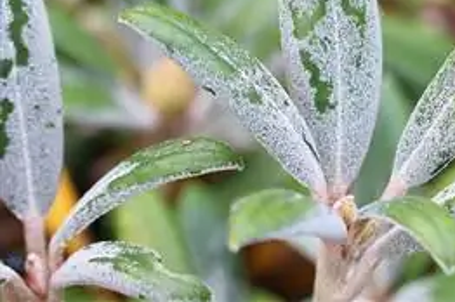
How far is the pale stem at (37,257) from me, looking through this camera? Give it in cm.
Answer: approximately 49.0 cm
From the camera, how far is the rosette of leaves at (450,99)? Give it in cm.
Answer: approximately 48.3 cm
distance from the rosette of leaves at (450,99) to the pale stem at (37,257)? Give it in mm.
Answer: approximately 99 mm
